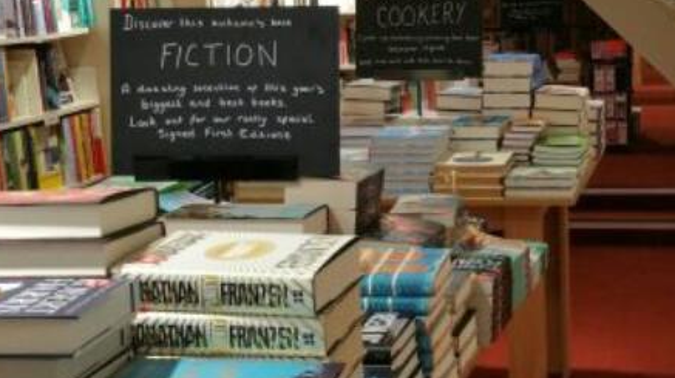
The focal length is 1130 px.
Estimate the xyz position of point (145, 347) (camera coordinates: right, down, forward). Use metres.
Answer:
(-0.25, 0.21, 1.54)

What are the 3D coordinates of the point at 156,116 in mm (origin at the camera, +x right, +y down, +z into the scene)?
(-374, -154, 2438)

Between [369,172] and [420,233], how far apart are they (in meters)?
0.18

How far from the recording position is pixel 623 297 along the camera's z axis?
5.59 metres

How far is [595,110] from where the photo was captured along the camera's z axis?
15.0 ft

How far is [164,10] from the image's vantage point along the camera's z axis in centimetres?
245

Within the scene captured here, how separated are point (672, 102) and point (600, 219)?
488 centimetres

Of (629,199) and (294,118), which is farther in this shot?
(629,199)

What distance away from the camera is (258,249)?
1.61 m

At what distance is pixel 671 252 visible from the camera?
6.42 metres

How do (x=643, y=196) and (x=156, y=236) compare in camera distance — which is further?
(x=643, y=196)

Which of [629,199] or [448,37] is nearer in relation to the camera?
[448,37]

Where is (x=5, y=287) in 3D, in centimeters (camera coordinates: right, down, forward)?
(-41, 12, 147)

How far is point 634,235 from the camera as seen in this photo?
259 inches

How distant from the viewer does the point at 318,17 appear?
7.51 feet

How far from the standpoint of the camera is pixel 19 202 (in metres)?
1.61

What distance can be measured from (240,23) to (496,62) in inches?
86.2

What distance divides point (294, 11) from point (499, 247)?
90 centimetres

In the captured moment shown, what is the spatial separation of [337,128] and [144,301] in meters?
0.88

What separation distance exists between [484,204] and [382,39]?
0.91 meters

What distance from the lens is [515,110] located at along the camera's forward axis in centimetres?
439

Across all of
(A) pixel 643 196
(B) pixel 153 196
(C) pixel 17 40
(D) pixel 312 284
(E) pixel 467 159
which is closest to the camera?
(D) pixel 312 284

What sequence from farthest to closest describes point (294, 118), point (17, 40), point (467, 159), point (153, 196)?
point (17, 40), point (467, 159), point (294, 118), point (153, 196)
